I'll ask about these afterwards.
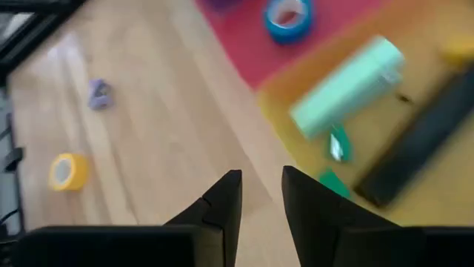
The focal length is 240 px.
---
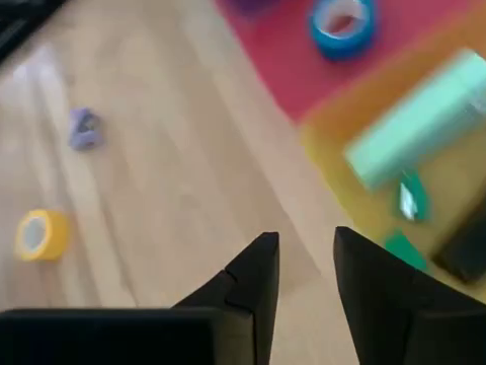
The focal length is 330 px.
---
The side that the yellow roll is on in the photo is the left.
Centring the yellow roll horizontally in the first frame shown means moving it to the right.
